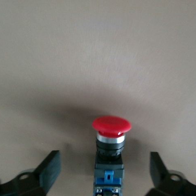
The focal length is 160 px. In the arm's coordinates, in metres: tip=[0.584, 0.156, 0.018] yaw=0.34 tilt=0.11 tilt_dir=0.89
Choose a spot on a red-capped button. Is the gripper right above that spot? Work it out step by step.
Red-capped button: at (111, 125)
Where the gripper would land: (106, 156)
Offset right in the picture: about 0.005 m
Offset up in the picture: about 0.033 m
Picture right, in the arm's axes = (cos(yaw), sin(yaw)) = (cos(0.34), sin(0.34)) = (0.943, 0.333)
Picture up, in the arm's axes = (-sin(yaw), cos(yaw)) = (-0.333, 0.943)
Move = offset right * picture right + offset up * picture up = 0.005 * (0.943, 0.333) + 0.033 * (-0.333, 0.943) = (-0.006, 0.033) m
Goal = tip + move = (0.584, 0.156) + (-0.006, 0.033) = (0.578, 0.189) m
Length of the move = sqrt((-0.006)^2 + 0.033^2) = 0.034 m
Lined up (within 0.02 m)? 0.034 >= 0.02, so no
